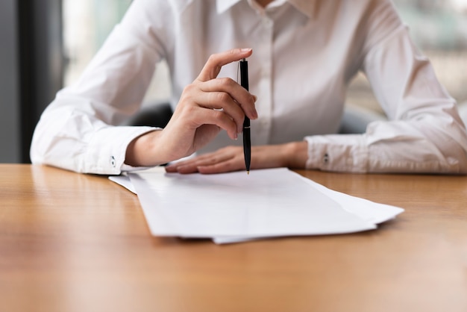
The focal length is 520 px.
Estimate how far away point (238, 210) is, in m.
0.68
